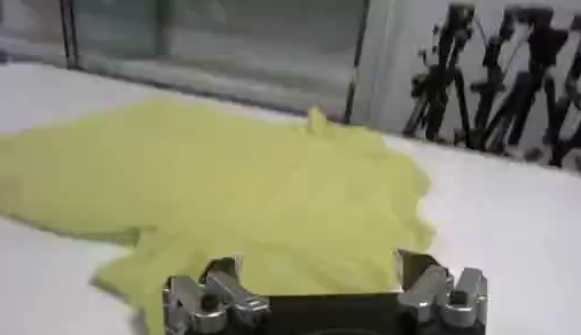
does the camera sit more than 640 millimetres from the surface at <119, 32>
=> yes
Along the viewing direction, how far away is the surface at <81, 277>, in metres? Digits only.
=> 0.237
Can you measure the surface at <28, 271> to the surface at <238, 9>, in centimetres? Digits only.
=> 130.9
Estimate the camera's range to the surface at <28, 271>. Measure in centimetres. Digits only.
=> 23.8
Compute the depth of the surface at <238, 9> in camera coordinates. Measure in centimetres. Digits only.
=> 138.8
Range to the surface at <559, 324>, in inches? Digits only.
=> 8.7
